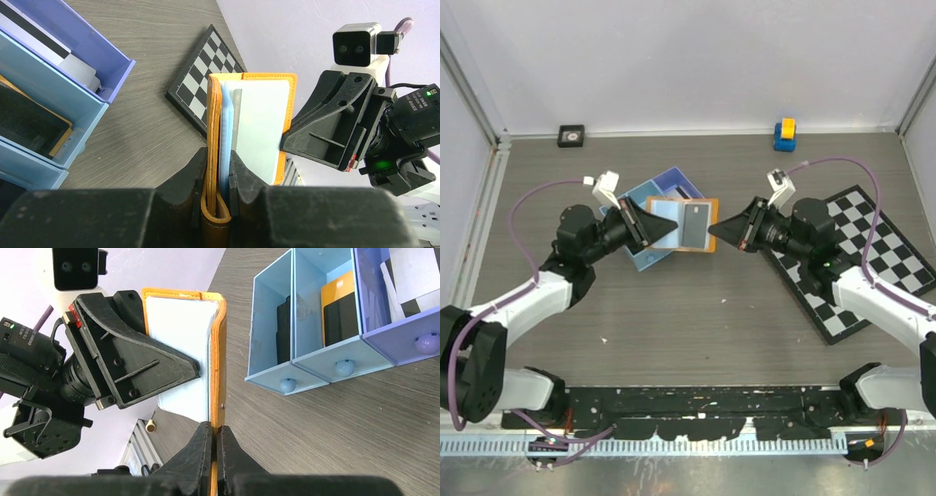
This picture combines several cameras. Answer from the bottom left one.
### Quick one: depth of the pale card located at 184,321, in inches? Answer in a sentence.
The photo places the pale card located at 184,321 at a depth of 7.6 in.

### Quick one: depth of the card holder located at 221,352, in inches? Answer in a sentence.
The photo places the card holder located at 221,352 at a depth of 5.5 in.

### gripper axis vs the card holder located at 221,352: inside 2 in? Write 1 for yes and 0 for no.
1

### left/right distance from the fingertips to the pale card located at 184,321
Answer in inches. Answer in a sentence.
Lining my fingers up with the pale card located at 184,321 takes a sideways move of 0.9 in to the left.

